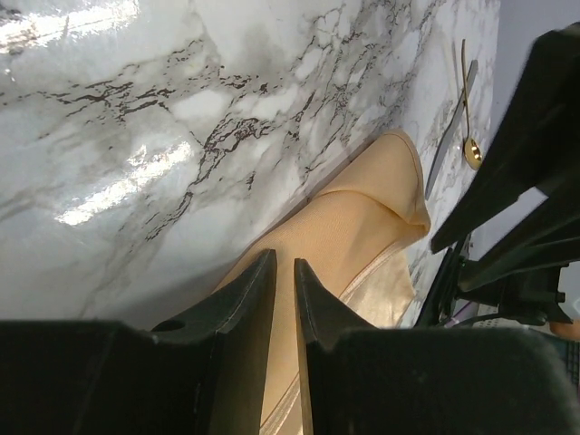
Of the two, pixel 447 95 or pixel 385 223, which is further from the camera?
pixel 447 95

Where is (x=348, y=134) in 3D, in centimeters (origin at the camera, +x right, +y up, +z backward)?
(3.2, 5.0, -20.1)

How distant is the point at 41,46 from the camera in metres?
0.077

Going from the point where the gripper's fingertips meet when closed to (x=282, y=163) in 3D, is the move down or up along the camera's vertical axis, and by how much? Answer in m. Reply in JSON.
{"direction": "up", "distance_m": 0.044}

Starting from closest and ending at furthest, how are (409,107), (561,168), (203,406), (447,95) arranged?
(203,406), (561,168), (409,107), (447,95)

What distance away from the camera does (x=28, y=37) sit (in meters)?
0.075

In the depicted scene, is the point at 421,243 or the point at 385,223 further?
the point at 421,243

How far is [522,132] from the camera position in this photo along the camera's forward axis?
17.4 centimetres

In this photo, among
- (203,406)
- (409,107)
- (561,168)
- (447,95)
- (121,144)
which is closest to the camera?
(203,406)

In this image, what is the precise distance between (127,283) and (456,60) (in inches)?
15.73

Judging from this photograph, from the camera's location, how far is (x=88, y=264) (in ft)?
0.305

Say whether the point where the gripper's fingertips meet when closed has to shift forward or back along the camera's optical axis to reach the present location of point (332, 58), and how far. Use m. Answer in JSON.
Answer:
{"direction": "forward", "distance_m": 0.025}

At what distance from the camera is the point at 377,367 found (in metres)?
0.031

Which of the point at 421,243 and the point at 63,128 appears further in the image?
the point at 421,243

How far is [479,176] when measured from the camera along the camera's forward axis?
0.194 meters

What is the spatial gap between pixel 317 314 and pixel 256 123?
0.082 m

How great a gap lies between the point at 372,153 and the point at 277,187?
8.0 cm

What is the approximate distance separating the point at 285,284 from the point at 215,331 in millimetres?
84

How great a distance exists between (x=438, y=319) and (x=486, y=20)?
412 millimetres

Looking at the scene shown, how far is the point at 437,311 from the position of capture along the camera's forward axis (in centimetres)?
48.5

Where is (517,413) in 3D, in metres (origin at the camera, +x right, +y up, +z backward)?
(0.018, -0.016, -0.029)

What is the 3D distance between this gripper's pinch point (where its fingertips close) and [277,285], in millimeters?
11

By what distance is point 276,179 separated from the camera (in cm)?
15.4

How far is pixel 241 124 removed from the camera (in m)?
0.131

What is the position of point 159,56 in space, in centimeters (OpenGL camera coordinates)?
(-3.8, 4.7, -10.0)

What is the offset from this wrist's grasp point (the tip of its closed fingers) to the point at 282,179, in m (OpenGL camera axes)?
(0.002, 0.037, -0.008)

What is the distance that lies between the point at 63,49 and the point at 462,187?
0.534m
